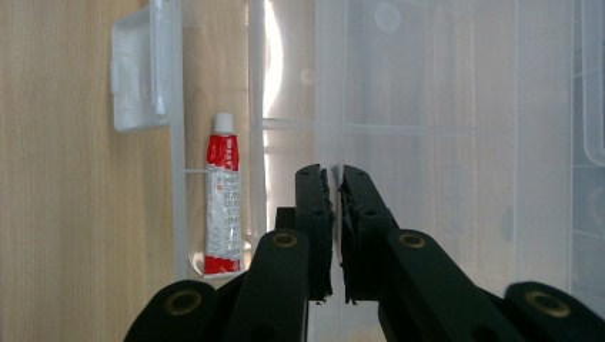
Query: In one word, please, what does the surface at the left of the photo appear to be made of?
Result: Wood
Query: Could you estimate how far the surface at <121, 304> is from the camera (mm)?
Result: approximately 234 millimetres
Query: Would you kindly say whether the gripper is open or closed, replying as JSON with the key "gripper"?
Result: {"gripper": "closed"}
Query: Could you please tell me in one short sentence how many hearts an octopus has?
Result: An octopus has three hearts.
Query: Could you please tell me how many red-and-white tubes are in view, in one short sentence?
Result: There is one red-and-white tube in view.
